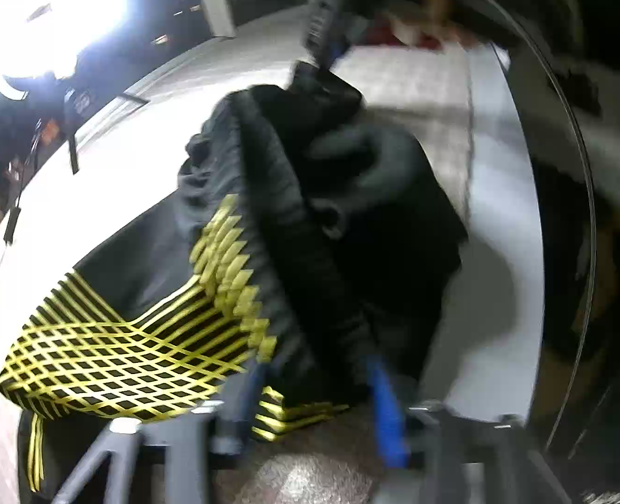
> At what distance from the camera does the point at (97, 119) appear (cm)?
46.2 cm
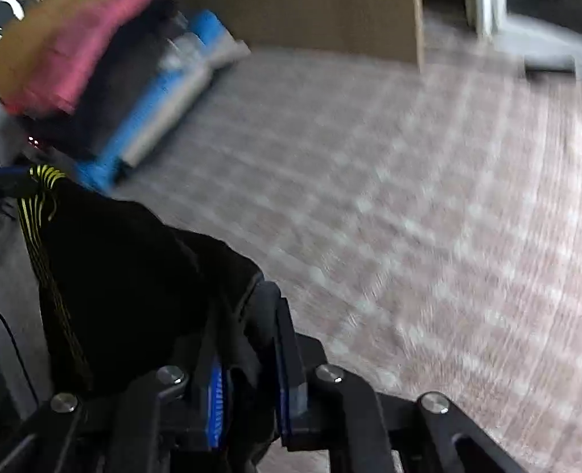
> At what distance from the camera does the point at (17, 412) appear (cm)?
31.5 cm
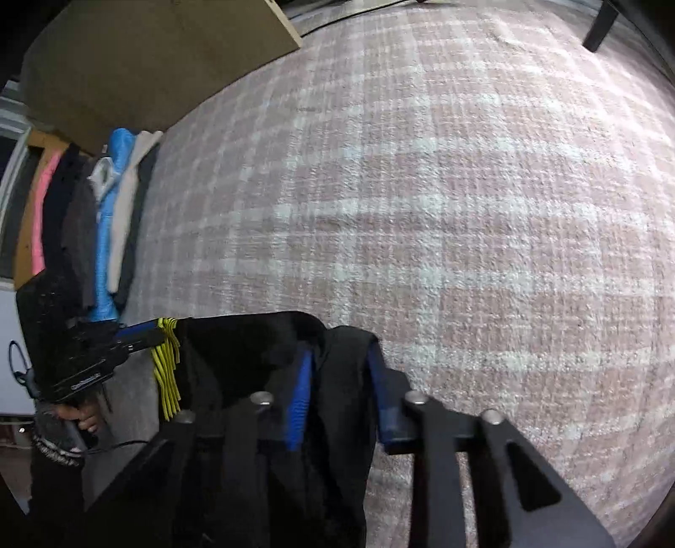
> At what distance from the camera does the point at (408, 134) appear (cm)?
15.4 cm
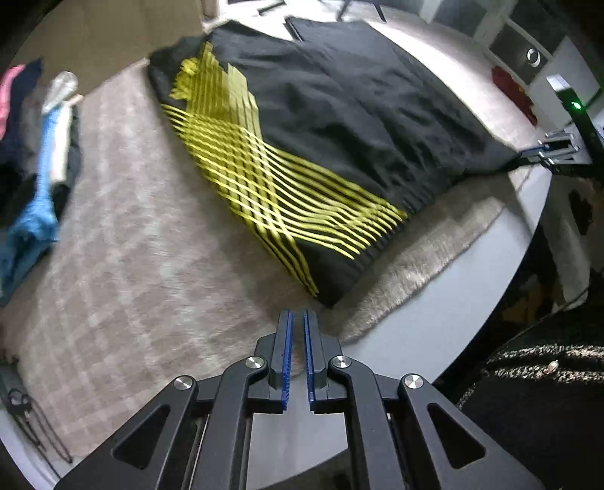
> At what distance from the camera does the point at (230, 74) appear (cm)?
18.4 cm
